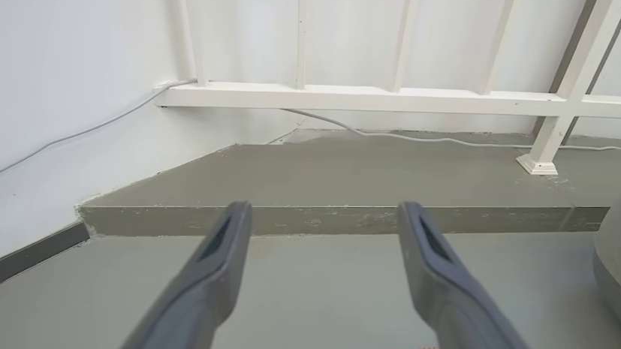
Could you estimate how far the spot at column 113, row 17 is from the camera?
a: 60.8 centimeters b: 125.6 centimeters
a
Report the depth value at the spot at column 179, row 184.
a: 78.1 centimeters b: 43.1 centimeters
a
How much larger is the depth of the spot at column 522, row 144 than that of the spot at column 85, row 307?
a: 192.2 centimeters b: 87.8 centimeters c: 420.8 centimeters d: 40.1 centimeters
d
